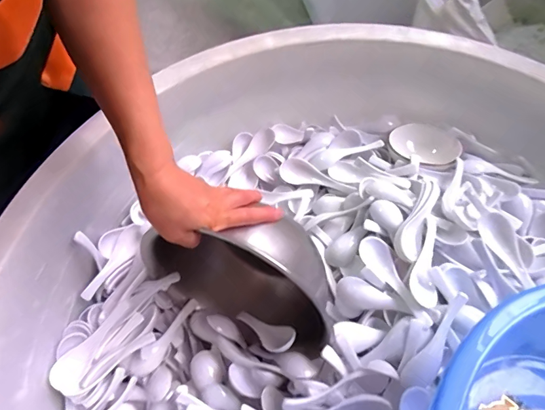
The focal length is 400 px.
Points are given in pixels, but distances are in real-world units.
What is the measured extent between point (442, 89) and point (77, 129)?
1.744ft

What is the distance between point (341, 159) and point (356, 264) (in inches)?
7.11

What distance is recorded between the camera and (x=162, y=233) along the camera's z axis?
383 mm

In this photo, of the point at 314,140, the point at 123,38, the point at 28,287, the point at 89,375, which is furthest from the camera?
the point at 314,140

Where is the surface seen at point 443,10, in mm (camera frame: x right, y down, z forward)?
(370, -421, 848)

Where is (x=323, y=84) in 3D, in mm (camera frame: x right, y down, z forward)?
(81, -193, 628)

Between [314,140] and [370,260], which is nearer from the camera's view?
[370,260]

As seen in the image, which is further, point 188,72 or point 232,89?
point 232,89

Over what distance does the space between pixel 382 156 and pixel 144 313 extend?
0.417 m

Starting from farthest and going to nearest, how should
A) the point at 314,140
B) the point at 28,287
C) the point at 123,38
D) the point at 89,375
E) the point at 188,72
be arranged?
the point at 314,140
the point at 188,72
the point at 89,375
the point at 28,287
the point at 123,38

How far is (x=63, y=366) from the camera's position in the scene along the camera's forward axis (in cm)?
47.9

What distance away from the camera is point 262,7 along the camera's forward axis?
1.649 meters

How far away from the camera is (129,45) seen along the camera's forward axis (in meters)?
0.325

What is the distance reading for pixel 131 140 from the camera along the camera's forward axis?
0.347 m

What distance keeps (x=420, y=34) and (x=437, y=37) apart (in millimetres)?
25

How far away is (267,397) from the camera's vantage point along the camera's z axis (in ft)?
1.509

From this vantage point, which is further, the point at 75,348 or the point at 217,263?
the point at 217,263

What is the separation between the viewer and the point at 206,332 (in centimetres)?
53.9

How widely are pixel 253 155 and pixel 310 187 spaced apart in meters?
0.107

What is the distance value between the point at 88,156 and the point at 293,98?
1.161ft

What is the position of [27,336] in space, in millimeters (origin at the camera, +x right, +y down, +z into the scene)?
(-270, 144, 435)

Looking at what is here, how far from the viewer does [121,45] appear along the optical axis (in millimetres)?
322

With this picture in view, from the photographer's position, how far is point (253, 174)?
63.2cm
